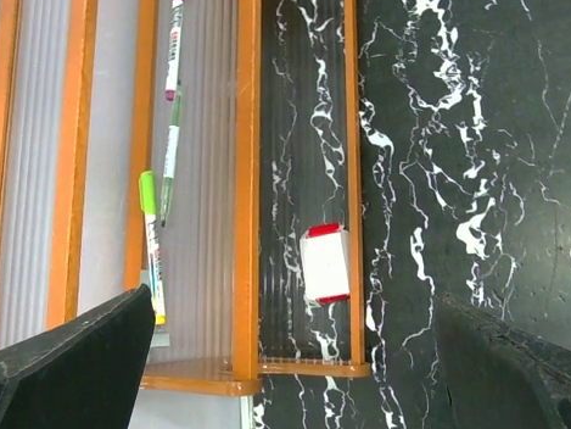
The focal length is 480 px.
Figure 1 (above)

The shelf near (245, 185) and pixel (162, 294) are 12.2 centimetres apart.
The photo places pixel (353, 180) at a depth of 48.9 centimetres.
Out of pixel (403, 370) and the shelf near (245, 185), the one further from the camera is pixel (403, 370).
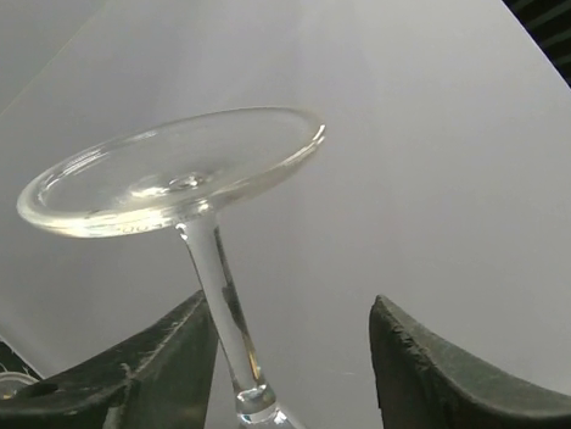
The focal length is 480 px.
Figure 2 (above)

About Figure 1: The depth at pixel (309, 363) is 47.3 centimetres.
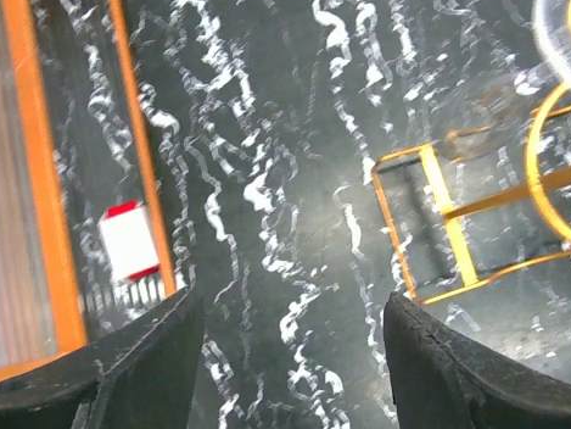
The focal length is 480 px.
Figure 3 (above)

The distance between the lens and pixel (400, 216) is 52.0 centimetres.
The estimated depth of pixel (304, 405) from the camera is 49.8 centimetres.
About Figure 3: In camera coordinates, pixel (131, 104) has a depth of 52.8 centimetres.
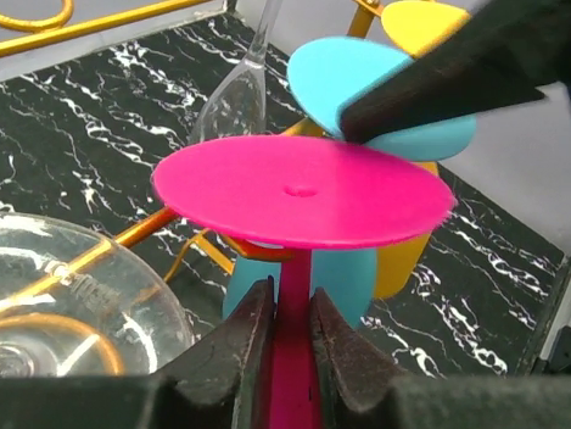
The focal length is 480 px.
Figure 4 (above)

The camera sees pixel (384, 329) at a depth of 52.2 centimetres.
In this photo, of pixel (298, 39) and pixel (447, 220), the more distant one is pixel (298, 39).
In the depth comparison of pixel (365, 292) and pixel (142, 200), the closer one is pixel (365, 292).
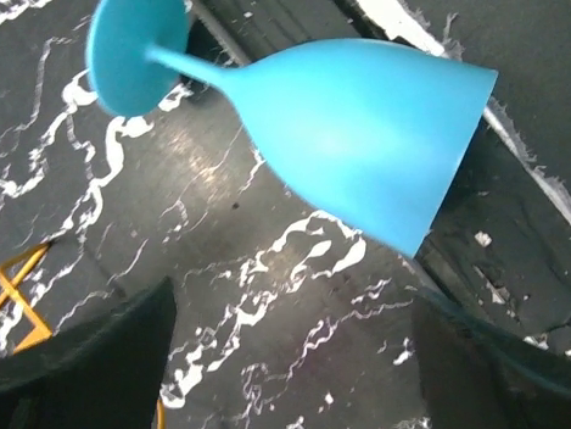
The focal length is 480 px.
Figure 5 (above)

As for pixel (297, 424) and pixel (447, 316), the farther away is pixel (297, 424).
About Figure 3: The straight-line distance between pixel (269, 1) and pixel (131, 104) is 19.8 centimetres.
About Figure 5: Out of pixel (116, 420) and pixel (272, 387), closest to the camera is pixel (116, 420).
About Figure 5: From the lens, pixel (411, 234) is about 18.7 centimetres away.
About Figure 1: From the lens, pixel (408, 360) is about 46.1 centimetres away.
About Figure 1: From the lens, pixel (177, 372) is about 39.5 centimetres away.
